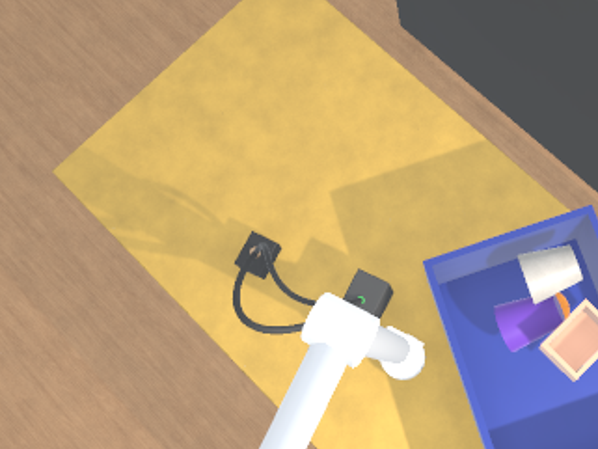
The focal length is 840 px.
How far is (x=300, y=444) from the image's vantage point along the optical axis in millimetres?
912

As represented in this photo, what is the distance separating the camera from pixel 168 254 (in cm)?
166.1

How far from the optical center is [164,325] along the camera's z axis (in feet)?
7.641

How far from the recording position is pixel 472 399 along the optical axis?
1309 millimetres

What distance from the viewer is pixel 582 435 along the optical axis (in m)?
1.414

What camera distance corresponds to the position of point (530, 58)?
6.178 ft

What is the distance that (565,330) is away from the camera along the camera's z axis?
1.361m

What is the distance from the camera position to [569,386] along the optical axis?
144.0 cm
